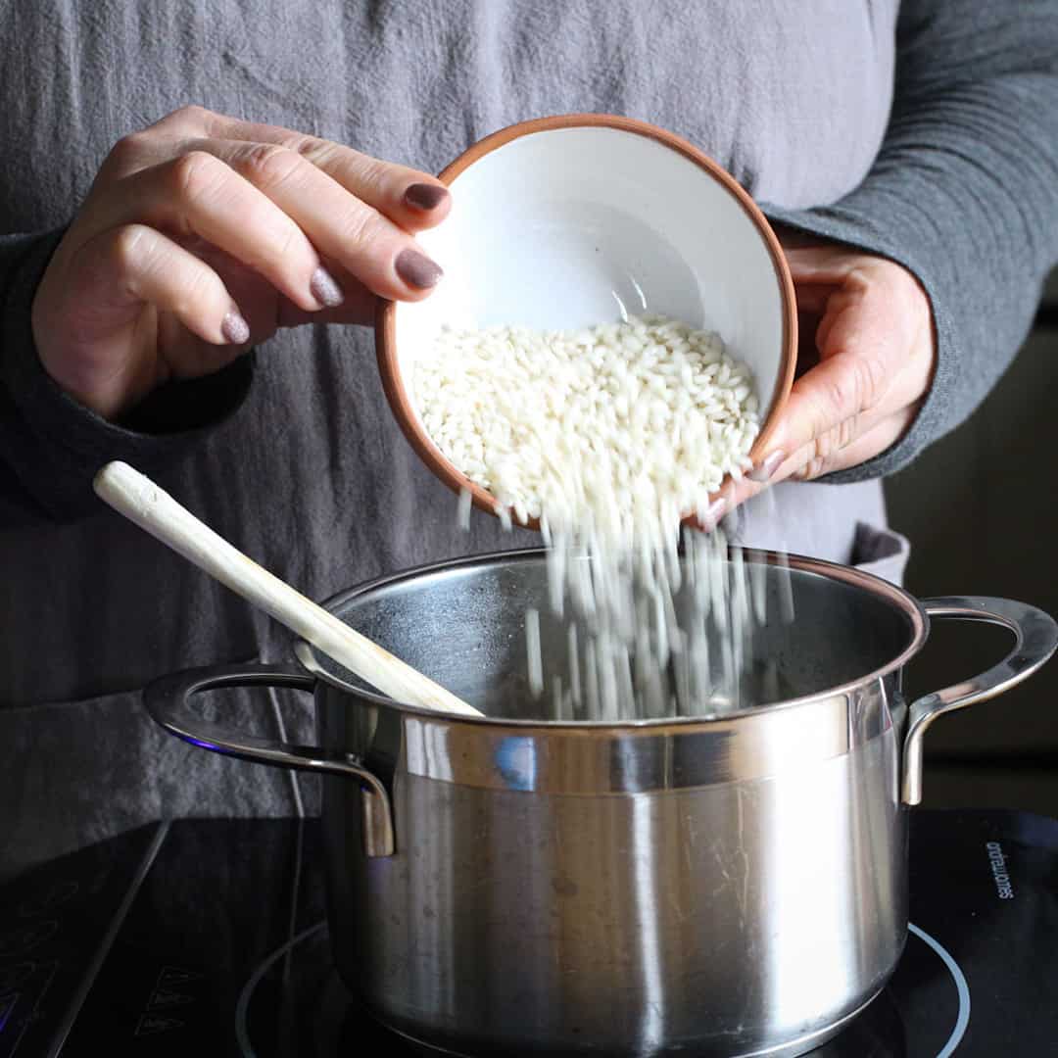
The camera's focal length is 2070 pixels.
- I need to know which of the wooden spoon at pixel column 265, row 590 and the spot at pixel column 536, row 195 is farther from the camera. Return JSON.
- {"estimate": "spot at pixel column 536, row 195"}
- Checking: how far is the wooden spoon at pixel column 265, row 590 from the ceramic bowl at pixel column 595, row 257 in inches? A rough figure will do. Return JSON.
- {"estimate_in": 8}
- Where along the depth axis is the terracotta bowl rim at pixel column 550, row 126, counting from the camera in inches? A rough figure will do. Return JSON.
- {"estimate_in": 27}
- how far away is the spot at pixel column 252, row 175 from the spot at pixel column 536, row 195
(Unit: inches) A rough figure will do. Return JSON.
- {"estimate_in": 5}
